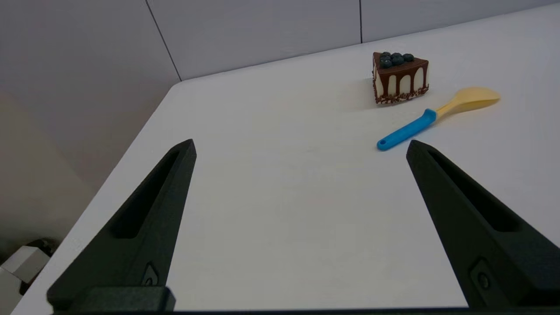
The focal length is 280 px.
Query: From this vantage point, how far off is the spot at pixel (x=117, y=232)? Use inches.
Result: The spot at pixel (x=117, y=232) sits about 3.0 in away.
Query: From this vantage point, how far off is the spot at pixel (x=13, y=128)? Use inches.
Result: The spot at pixel (x=13, y=128) sits about 26.9 in away.
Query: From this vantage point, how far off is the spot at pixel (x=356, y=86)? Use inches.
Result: The spot at pixel (x=356, y=86) sits about 17.4 in away.
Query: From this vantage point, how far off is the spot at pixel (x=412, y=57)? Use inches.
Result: The spot at pixel (x=412, y=57) sits about 14.4 in away.
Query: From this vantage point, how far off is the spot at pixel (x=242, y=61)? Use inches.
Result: The spot at pixel (x=242, y=61) sits about 23.8 in away.
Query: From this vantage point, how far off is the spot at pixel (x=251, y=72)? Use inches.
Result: The spot at pixel (x=251, y=72) sits about 23.0 in away.
